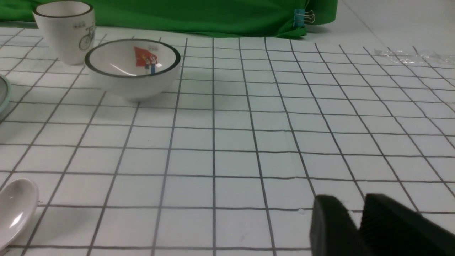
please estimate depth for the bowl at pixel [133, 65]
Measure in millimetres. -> 448 millimetres
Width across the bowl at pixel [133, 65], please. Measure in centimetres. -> 10.3 centimetres
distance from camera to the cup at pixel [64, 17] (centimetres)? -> 42.9 centimetres
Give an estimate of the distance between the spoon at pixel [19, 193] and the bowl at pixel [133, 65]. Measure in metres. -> 0.238 metres
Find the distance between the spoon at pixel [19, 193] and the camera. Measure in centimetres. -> 26.0 centimetres
